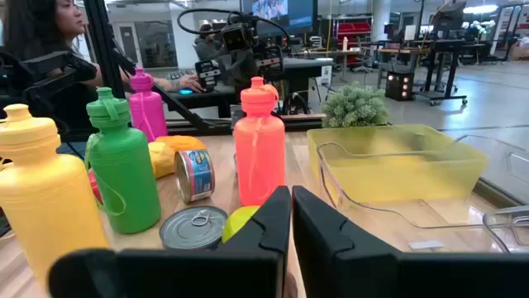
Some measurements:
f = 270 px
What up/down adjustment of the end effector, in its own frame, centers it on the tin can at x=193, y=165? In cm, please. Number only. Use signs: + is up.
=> -10.9
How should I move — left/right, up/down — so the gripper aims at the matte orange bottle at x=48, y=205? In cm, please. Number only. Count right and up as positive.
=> (-21.5, -8.1)
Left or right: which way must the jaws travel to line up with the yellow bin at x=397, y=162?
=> right
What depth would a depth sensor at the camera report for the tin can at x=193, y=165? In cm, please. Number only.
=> 41.1
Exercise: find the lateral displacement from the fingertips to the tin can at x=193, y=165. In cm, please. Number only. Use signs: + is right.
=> -11.9
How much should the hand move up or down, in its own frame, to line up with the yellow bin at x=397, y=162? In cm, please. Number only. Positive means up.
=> -10.0
